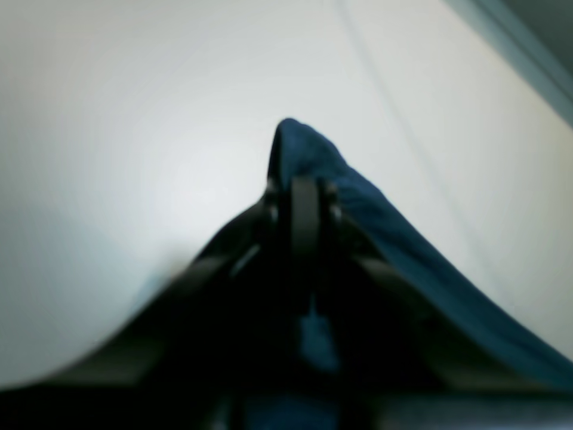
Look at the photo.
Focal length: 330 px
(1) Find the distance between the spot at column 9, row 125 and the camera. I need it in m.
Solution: The depth is 0.16 meters.
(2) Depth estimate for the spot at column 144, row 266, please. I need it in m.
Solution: Depth: 0.17 meters.
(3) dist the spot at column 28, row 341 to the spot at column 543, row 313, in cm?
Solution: Best guess: 39 centimeters.
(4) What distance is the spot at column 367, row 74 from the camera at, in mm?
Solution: Approximately 284 millimeters.
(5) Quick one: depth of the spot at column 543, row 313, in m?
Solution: Estimated at 0.30 meters.
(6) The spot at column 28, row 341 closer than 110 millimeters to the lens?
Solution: Nope.
